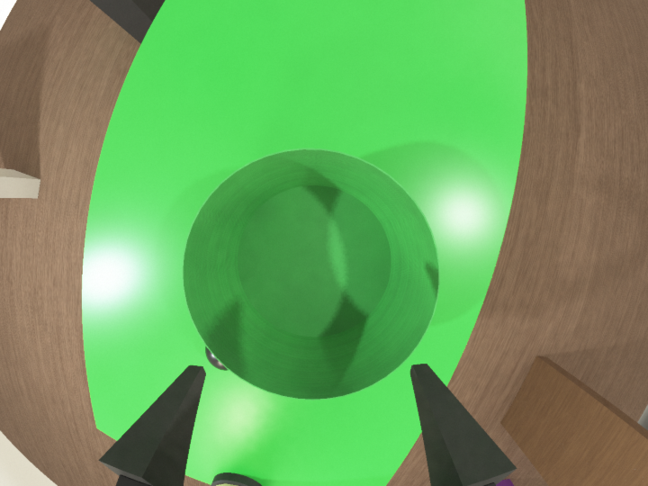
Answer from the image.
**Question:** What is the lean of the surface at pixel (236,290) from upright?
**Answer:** About 16°.

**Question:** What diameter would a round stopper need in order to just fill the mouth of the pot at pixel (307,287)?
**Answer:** About 7.3 in.

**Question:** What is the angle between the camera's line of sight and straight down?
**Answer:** About 6°.

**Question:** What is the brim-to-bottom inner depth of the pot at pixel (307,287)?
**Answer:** About 3.5 in.

